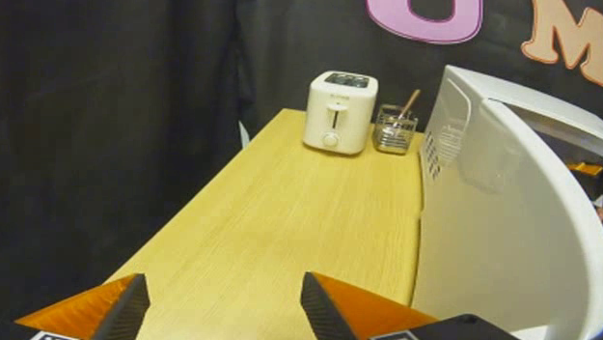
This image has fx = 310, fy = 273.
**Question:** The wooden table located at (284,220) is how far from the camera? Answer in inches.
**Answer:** About 17.1 inches.

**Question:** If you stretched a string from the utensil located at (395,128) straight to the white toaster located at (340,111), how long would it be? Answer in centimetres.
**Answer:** About 15.0 centimetres.

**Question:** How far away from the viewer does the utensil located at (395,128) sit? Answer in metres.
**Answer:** About 0.620 metres.

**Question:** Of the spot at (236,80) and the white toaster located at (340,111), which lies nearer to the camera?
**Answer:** The white toaster located at (340,111).

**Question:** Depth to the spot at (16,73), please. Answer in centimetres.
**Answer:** About 25.2 centimetres.

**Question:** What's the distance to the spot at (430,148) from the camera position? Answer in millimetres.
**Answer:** About 530 millimetres.

